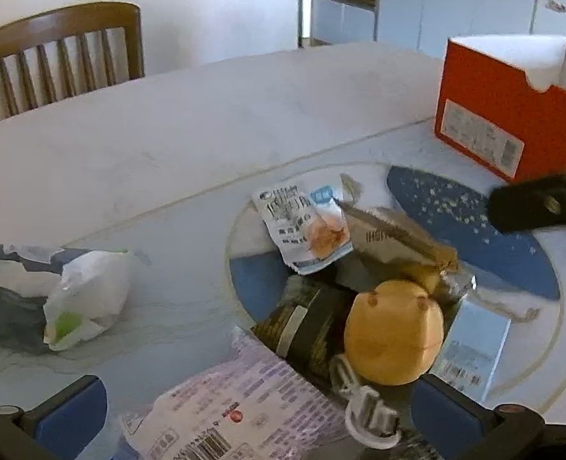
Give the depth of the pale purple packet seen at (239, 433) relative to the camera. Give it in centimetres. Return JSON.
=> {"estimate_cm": 18}
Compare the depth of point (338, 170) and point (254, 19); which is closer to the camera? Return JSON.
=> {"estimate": "point (338, 170)"}
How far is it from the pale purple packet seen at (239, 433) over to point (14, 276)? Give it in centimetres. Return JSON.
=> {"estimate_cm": 15}
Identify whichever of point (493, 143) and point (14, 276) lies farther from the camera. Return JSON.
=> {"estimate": "point (493, 143)"}
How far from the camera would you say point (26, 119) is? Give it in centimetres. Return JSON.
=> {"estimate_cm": 51}
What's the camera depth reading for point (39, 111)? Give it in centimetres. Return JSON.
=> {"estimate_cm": 53}
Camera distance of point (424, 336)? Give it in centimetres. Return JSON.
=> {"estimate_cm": 21}
